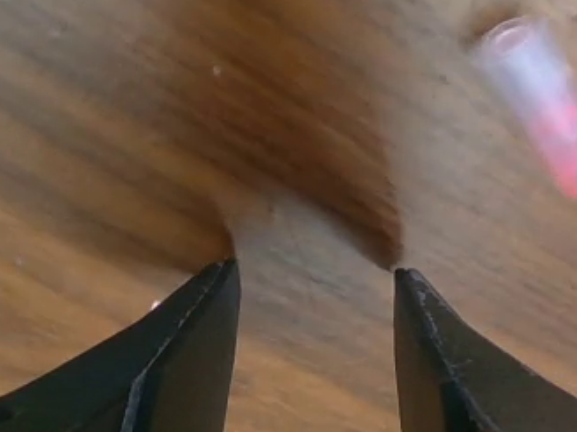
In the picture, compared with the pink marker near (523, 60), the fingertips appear lower.
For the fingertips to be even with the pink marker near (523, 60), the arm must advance 2 cm.
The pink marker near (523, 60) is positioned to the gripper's right.
